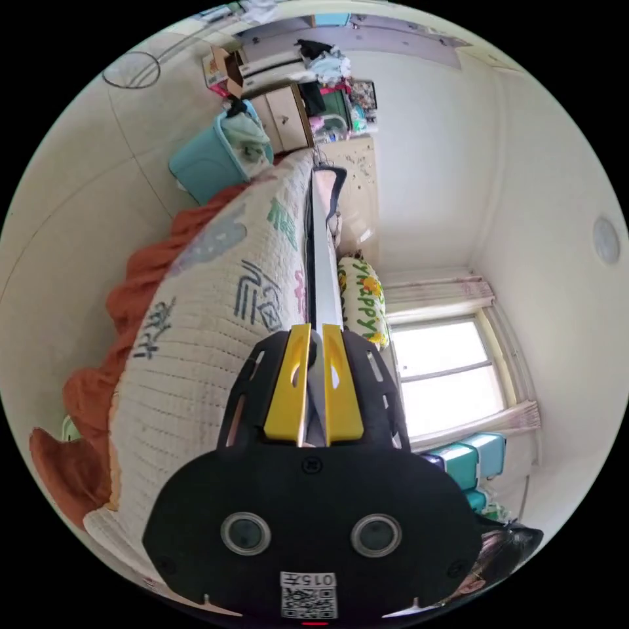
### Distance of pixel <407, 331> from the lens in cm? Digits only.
248

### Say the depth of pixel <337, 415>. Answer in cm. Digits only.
7

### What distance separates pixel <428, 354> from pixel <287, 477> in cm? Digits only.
270

